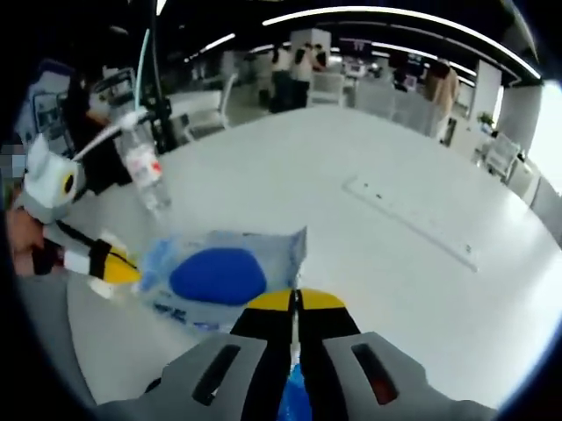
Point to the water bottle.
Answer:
(145, 171)

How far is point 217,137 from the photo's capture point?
20.08 inches

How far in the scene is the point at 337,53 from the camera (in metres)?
2.439

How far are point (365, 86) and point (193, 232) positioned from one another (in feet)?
3.269

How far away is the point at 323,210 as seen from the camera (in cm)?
27.2

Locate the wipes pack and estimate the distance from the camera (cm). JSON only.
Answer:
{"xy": [219, 276], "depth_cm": 17.4}

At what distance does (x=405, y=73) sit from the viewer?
6.285ft

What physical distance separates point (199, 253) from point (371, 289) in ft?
0.666

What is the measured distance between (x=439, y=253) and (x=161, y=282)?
0.372 metres

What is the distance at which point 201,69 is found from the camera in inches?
114.85

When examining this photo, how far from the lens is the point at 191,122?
56.39 inches

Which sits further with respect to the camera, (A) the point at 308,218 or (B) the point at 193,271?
(A) the point at 308,218

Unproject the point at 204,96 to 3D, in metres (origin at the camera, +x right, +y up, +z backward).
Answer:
(-0.833, 1.081, -1.475)

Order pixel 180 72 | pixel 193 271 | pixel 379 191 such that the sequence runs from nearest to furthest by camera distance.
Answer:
pixel 193 271
pixel 379 191
pixel 180 72

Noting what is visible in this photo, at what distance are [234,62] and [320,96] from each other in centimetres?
242.2

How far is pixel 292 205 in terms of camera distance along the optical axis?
0.917ft

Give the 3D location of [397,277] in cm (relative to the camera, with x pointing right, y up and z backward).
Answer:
(13.0, -8.5, -18.4)

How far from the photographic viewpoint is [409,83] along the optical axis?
6.477ft

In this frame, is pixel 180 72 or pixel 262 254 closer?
pixel 262 254
